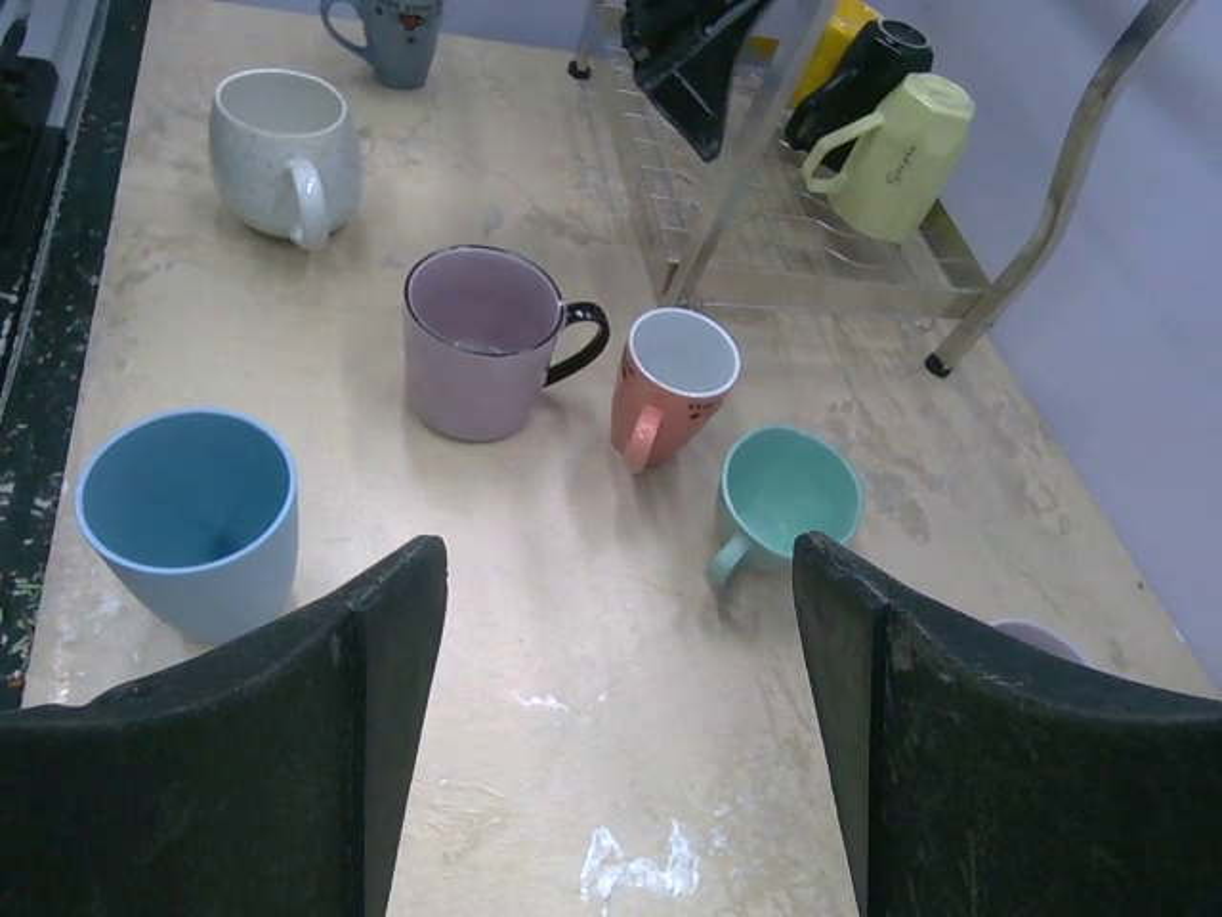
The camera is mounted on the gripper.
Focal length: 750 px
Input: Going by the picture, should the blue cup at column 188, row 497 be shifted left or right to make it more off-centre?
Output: left
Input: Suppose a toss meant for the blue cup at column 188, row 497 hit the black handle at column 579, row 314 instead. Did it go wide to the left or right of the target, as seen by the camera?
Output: right
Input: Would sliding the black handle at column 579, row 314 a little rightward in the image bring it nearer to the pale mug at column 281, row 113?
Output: no
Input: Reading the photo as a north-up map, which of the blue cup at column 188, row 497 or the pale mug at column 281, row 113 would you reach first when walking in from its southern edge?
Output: the blue cup
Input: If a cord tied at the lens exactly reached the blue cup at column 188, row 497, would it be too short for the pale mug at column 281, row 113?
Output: yes
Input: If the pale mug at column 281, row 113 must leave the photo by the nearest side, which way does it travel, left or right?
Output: left
